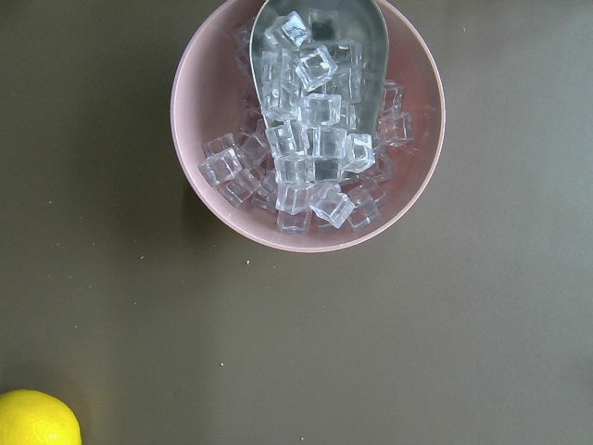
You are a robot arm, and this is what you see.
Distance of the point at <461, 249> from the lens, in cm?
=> 41.5
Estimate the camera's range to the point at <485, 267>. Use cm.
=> 41.6
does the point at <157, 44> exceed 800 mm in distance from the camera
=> nope
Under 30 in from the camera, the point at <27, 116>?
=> yep
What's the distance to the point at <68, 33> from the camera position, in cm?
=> 39.1
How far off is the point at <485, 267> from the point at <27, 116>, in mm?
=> 452
